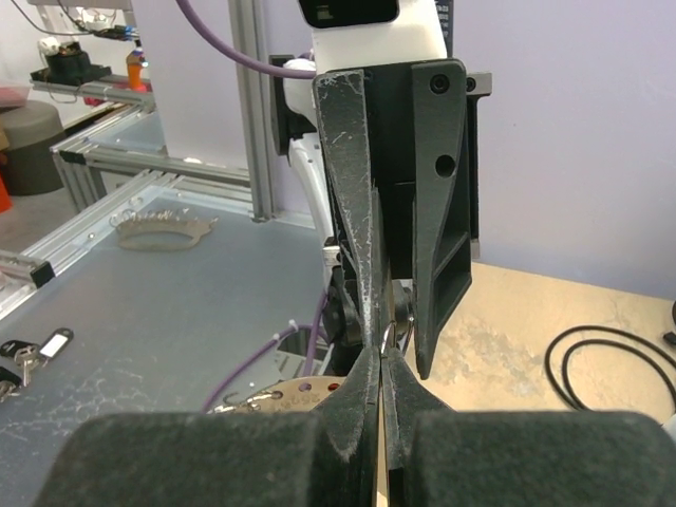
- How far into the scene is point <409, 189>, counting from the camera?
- Approximately 8.0 in.
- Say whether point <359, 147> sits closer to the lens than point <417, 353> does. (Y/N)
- N.
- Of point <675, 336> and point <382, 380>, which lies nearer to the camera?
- Going with point <382, 380>.
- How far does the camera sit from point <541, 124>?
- Point <541, 124> sits about 23.6 in away.
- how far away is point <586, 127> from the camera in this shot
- It's roughly 22.9 in from the lens.
